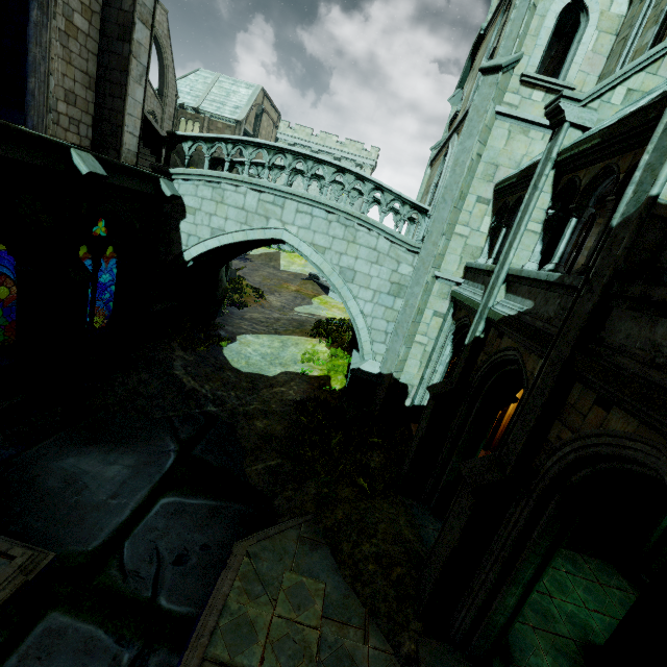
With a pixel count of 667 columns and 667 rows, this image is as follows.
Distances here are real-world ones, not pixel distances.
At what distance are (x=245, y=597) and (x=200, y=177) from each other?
36.9 ft

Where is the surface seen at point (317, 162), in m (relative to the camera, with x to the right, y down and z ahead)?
(-0.52, -5.49, 10.68)

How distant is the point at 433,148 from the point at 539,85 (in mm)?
7602

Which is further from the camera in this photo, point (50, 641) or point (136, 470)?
point (136, 470)

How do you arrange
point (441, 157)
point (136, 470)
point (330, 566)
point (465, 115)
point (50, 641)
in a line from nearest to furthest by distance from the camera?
point (50, 641), point (330, 566), point (136, 470), point (465, 115), point (441, 157)

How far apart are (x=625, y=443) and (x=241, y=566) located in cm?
614

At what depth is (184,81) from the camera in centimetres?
4466

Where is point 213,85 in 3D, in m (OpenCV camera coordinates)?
(-16.10, -33.10, 44.59)

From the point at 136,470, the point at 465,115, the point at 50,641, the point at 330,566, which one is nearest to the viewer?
the point at 50,641

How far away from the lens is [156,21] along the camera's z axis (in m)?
31.1

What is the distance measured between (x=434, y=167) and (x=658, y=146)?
12794 mm

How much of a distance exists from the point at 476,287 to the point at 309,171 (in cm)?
636

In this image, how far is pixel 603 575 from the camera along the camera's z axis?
797cm

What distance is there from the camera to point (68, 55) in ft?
30.9

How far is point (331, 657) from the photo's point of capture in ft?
16.5

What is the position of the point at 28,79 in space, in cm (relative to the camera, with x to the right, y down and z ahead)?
(-818, -681, 895)

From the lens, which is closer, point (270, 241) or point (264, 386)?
point (270, 241)

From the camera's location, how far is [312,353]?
15484 millimetres

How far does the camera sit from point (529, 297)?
6305 millimetres

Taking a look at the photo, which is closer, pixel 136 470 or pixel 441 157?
pixel 136 470

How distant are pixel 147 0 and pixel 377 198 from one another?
943 cm

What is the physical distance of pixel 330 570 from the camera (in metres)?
6.37

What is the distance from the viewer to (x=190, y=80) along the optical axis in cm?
4481
